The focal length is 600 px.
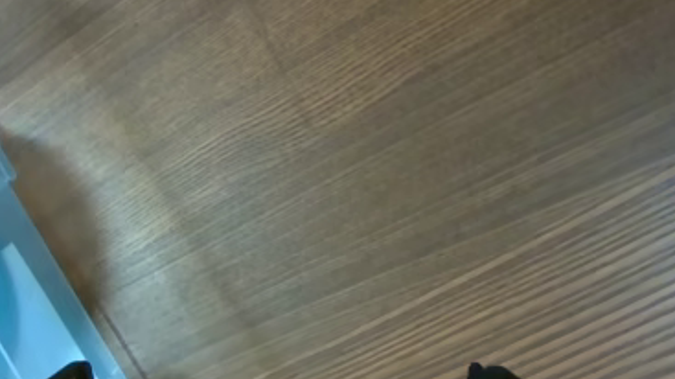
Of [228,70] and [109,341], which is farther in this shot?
[109,341]

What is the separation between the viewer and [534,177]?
36.4 centimetres

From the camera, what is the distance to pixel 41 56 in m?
0.41

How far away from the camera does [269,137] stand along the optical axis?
38.8cm

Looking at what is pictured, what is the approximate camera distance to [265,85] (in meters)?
0.38

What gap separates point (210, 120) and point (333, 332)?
162mm

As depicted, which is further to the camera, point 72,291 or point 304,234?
point 72,291

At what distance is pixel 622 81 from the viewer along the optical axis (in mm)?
350

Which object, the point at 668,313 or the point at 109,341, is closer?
the point at 668,313

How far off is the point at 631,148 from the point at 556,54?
6.9 cm

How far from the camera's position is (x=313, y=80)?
1.241 ft

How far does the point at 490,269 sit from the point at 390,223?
0.07 metres

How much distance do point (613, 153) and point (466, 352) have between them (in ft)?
0.49

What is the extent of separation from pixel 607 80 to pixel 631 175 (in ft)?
0.19

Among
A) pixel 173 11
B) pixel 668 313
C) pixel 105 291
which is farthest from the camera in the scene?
pixel 105 291

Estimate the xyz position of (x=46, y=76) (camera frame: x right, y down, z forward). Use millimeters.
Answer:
(-208, -81, 409)

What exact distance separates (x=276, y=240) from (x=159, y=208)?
86 mm

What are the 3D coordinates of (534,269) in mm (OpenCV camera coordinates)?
(118, 48, 371)

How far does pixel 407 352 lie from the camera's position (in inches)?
15.38

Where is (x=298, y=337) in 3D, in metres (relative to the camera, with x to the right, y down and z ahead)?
(-0.027, 0.099, 0.402)

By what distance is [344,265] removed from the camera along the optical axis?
39.0cm

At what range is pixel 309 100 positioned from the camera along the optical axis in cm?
38.0

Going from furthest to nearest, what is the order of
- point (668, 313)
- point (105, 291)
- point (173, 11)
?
point (105, 291) > point (173, 11) > point (668, 313)
